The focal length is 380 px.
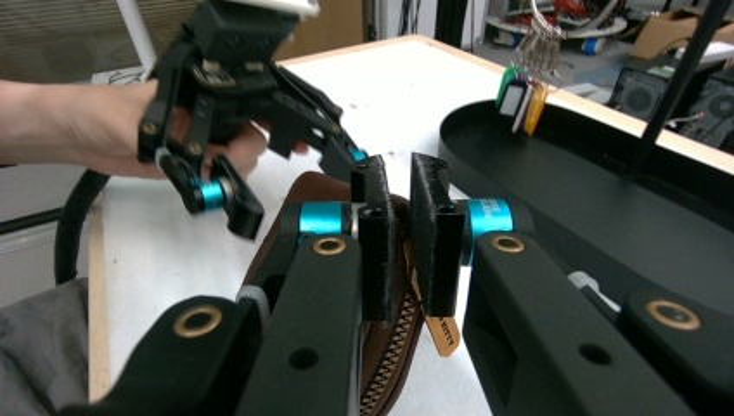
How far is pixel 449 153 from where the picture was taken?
1.066 ft

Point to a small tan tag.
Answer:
[442,331]

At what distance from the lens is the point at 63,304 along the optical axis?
333 millimetres

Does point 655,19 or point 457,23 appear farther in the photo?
point 655,19

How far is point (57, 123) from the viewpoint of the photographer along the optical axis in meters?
0.233

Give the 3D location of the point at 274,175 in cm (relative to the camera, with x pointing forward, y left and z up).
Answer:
(35.4, 8.7, 2.9)

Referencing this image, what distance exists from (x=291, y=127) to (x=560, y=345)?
213 mm

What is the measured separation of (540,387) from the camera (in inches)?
2.00

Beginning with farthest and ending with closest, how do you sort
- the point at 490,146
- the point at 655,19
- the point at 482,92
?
the point at 655,19 → the point at 482,92 → the point at 490,146

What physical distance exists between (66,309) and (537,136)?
478mm

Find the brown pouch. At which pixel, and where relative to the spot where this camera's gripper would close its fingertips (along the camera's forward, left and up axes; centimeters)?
(390,345), offset (-0.7, 0.2, -3.2)

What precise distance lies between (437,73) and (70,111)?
0.448m

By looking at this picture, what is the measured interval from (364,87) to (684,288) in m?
0.403

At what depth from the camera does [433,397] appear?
7.63 inches

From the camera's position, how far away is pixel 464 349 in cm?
21.4

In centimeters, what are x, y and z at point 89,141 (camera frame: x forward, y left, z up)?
(23.5, 17.5, 4.2)

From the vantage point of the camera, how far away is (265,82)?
0.230 meters

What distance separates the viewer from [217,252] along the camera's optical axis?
0.914ft
